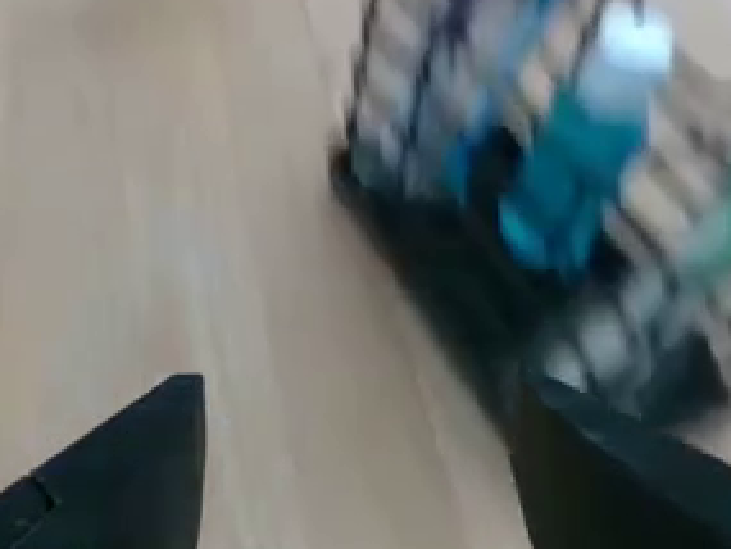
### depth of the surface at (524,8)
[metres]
about 0.263 metres

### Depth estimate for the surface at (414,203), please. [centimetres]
about 30.0 centimetres

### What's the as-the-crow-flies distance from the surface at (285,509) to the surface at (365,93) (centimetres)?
about 14.6 centimetres

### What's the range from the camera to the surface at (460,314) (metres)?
about 0.285 metres

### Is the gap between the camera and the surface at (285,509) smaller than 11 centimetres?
no

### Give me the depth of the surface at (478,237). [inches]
about 11.8 inches

